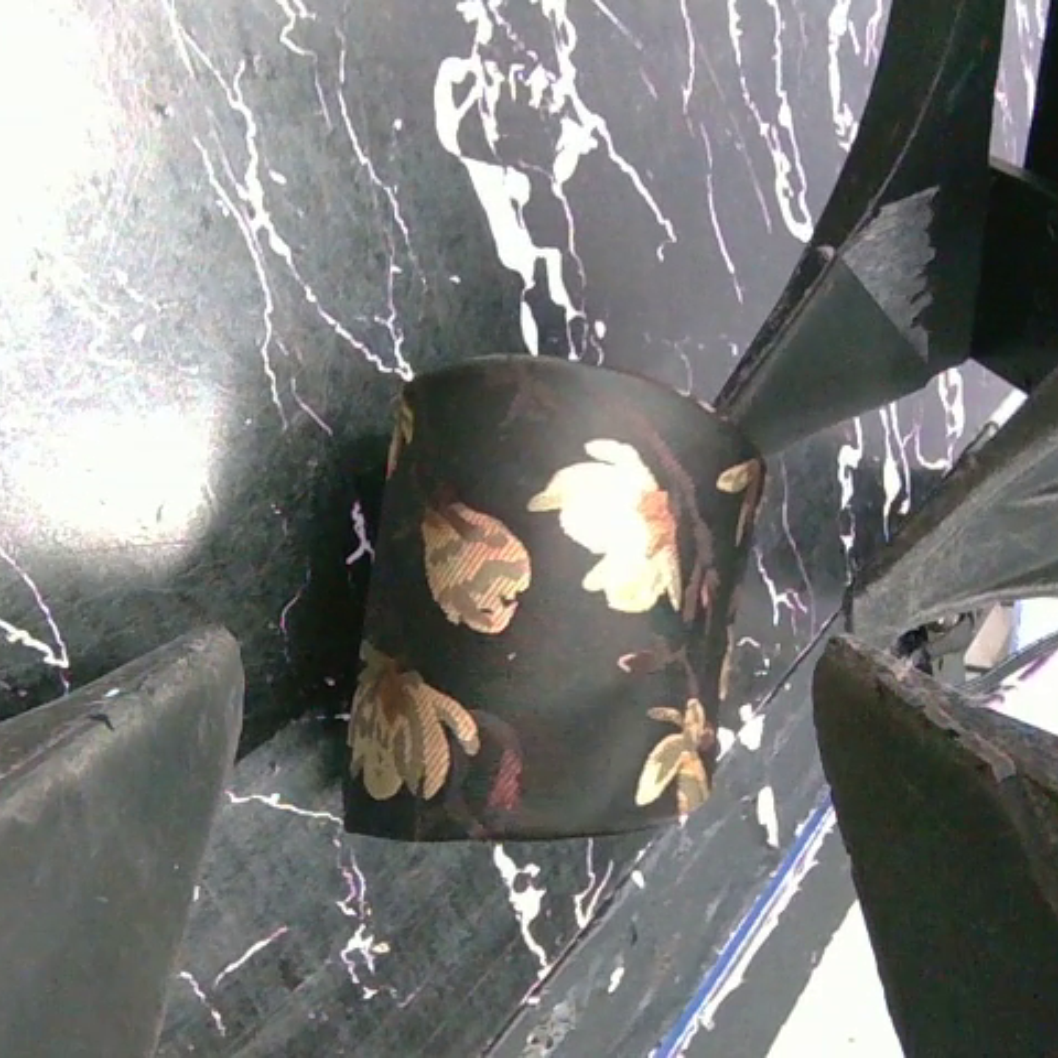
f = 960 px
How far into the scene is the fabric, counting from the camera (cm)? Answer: About 15.6 centimeters from the camera.
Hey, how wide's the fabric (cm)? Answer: 6.6 centimeters
